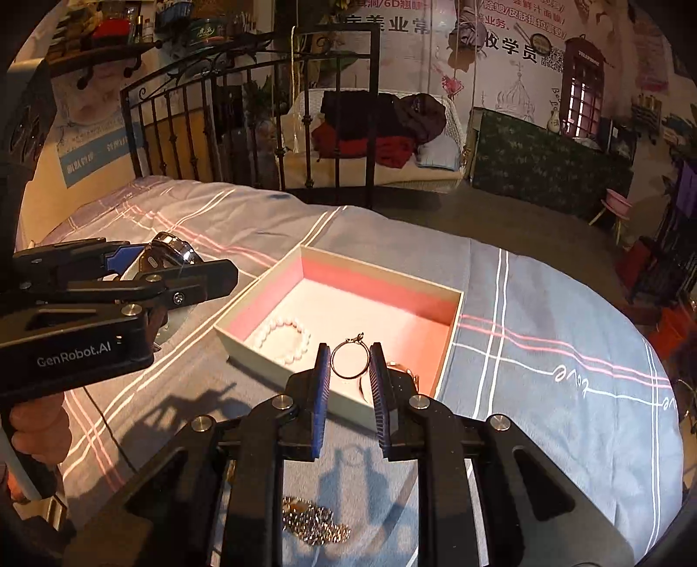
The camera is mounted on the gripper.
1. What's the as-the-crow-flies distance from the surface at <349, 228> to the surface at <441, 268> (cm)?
roughly 17.3 centimetres
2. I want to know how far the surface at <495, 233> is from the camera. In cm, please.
roughly 151.0 centimetres
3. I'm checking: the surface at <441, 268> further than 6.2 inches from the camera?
yes
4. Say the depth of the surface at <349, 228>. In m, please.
roughly 0.454 metres
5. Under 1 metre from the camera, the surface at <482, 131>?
no
